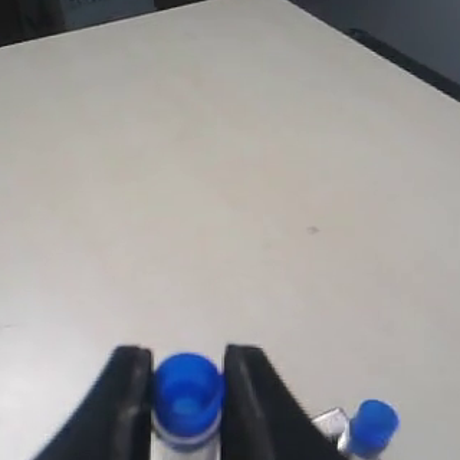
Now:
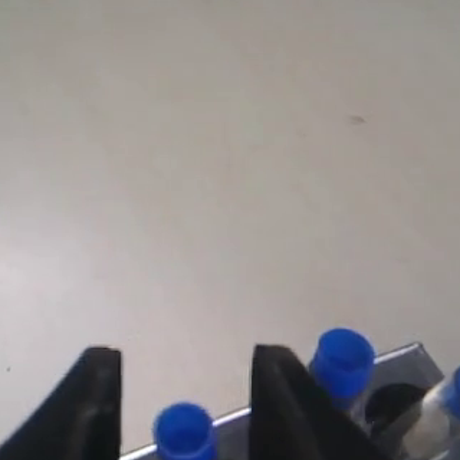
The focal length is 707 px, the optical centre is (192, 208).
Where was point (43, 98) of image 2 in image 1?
[53, 233]
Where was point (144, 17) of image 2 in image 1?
[134, 157]
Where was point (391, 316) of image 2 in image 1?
[351, 395]
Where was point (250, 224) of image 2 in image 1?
[231, 326]
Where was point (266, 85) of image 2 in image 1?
[239, 206]
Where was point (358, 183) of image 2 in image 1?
[320, 284]
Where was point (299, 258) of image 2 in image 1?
[273, 351]
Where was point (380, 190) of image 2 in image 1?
[338, 288]
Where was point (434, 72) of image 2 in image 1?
[380, 184]
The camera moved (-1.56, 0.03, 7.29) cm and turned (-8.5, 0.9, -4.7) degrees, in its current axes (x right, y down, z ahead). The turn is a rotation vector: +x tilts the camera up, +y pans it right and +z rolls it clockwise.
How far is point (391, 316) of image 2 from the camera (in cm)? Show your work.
In image 1: (351, 395)
Lens distortion: small
Corrected for the turn = (351, 395) rotated by (8.5, -0.9, 4.7) degrees = (324, 297)
Shift in x = 324 - 391 = -67 px
Pixels from centre = 324 - 192 = 132 px
Depth = (focal length * move right - pixels from centre * move ahead) / shift = (707 * (-1.56) - 132 * 7.29) / (-67) = (-1102.92 - 962.28) / (-67) = -2065.2 / (-67) = 30.8 cm
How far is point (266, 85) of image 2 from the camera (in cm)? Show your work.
In image 1: (239, 206)
Lens distortion: small
Corrected for the turn = (239, 206) rotated by (8.5, -0.9, 4.7) degrees = (233, 104)
Shift in x = 233 - 266 = -33 px
Pixels from centre = 233 - 192 = 41 px
Depth = (focal length * move right - pixels from centre * move ahead) / shift = (707 * (-1.56) - 41 * 7.29) / (-33) = (-1102.92 - 298.89) / (-33) = -1401.81 / (-33) = 42.5 cm
